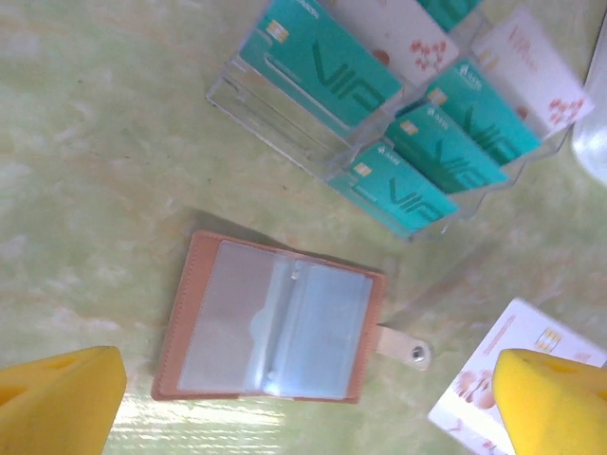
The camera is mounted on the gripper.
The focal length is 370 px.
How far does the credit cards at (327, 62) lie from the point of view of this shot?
21.5 cm
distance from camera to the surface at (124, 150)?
22.1 cm
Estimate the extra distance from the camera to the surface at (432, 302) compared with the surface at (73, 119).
12.2 cm
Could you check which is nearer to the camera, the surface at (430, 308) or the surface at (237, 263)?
The surface at (237, 263)
